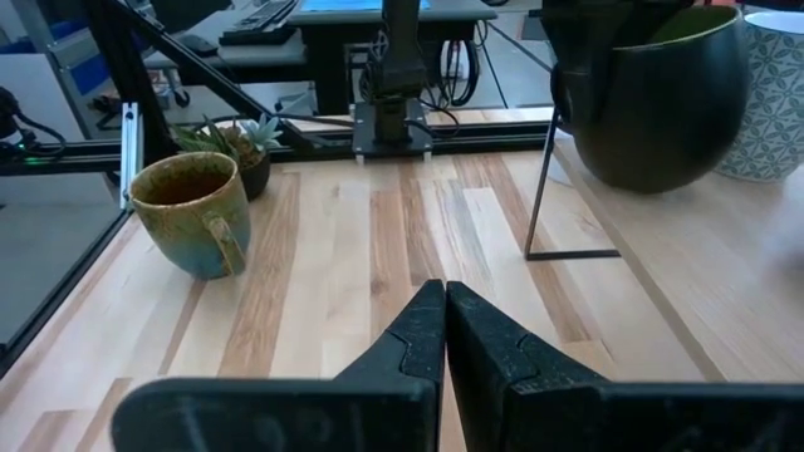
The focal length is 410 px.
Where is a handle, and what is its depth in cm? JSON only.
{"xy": [216, 225], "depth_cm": 38.6}
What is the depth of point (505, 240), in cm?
51.9
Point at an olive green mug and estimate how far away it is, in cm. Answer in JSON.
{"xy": [189, 217], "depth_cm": 38.8}
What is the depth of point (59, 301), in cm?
44.7
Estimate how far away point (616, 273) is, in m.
0.465
